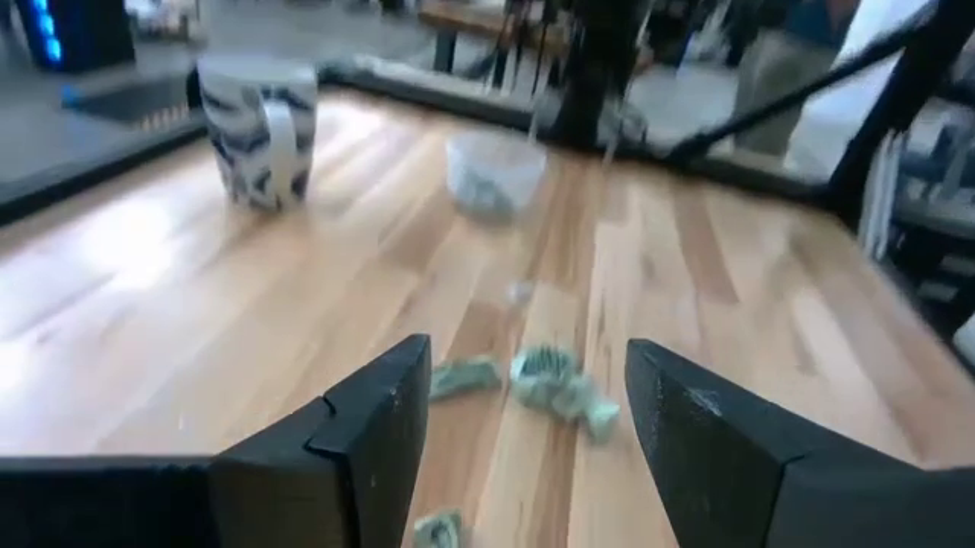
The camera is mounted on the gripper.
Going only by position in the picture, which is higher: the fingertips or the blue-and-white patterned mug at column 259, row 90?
The blue-and-white patterned mug at column 259, row 90 is higher in the picture.

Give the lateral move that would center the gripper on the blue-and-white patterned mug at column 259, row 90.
Roughly 176 millimetres to the left for the blue-and-white patterned mug.

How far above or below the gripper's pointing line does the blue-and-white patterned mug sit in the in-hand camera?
It's 62 millimetres up.

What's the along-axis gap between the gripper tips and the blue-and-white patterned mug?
275 millimetres.

